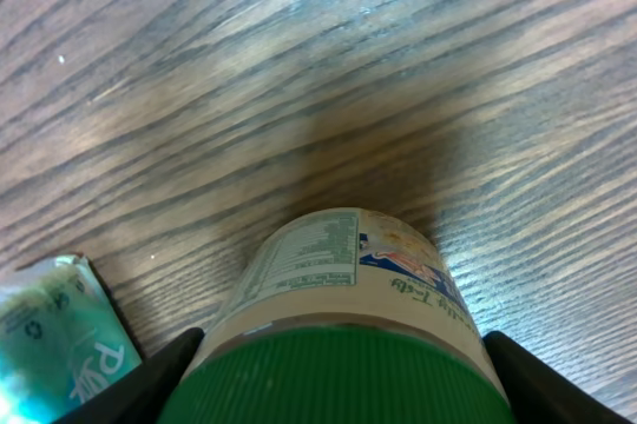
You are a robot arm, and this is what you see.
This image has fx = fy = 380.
After turning this image 90 degrees to the right, is the green packet at pixel (58, 351) in the top or bottom half? top
Hooking the green packet at pixel (58, 351) and towing it leftward across the picture would take it which way, away from the centre or toward the centre? away from the centre
Someone says the green-lidded jar at pixel (341, 343) is nearer to the camera than the green packet at pixel (58, 351). Are they right? yes
